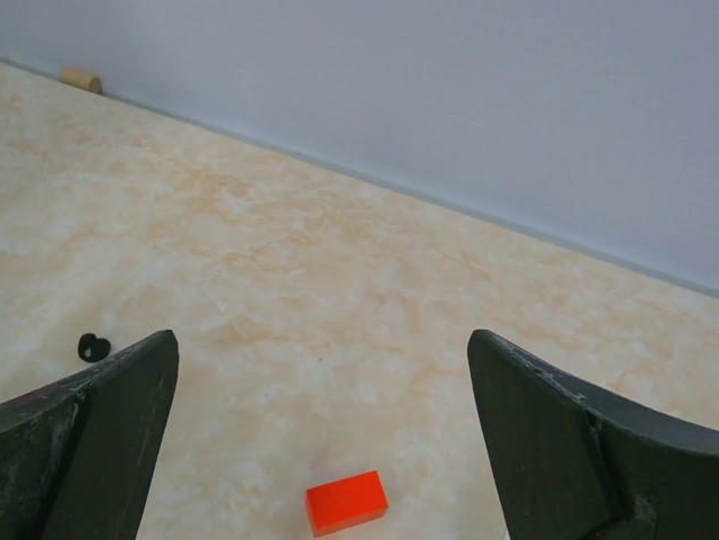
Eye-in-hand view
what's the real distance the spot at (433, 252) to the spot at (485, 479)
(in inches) I get 9.1 inches.
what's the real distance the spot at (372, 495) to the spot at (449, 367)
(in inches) I get 5.5 inches.
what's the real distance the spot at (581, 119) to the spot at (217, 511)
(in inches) I get 18.4 inches.
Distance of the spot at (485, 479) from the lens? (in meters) Somewhere near 0.362 meters.
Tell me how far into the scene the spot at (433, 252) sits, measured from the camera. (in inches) About 20.2 inches from the camera.
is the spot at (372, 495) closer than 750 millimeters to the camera yes
